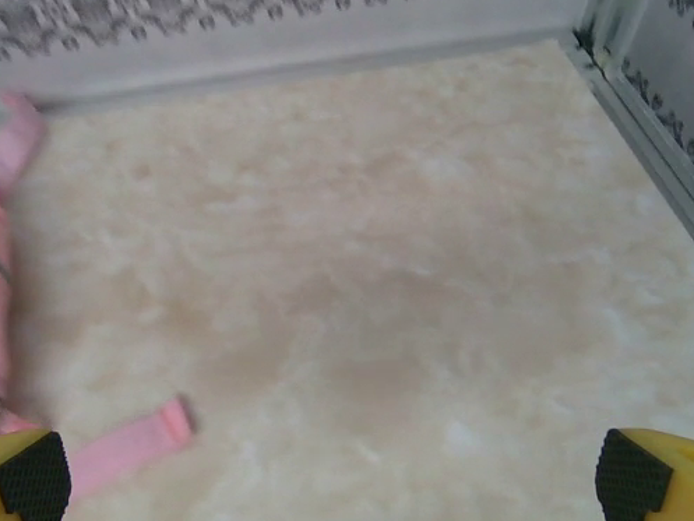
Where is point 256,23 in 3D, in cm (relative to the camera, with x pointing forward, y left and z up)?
(47.3, 8.0, 20.8)

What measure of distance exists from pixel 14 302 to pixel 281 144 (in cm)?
22.2

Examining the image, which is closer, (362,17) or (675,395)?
(675,395)

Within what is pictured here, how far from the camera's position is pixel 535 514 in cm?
27.7

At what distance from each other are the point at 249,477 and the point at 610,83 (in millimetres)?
442

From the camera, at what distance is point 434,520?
0.28 m

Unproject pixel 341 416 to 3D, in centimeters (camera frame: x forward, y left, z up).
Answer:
(30.8, 0.3, -8.7)

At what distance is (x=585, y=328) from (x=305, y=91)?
0.29 m

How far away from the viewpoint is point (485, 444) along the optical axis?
0.30m

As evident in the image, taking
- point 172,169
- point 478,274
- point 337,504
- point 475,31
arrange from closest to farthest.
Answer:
point 337,504 < point 478,274 < point 172,169 < point 475,31

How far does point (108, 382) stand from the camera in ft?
1.06

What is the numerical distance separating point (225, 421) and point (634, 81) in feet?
1.50

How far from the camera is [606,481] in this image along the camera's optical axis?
94 mm

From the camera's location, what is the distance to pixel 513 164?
41.4 cm

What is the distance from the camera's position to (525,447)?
296 mm

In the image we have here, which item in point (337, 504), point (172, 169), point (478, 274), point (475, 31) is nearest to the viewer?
point (337, 504)

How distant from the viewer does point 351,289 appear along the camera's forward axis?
355 mm

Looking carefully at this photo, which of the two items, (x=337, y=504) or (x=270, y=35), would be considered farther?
(x=270, y=35)

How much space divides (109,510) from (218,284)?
144 mm

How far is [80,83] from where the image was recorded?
48.5cm

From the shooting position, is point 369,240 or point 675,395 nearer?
point 675,395

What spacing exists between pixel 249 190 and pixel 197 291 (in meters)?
0.09

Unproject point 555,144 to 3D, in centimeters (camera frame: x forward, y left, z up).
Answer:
(42.4, -15.9, 8.9)
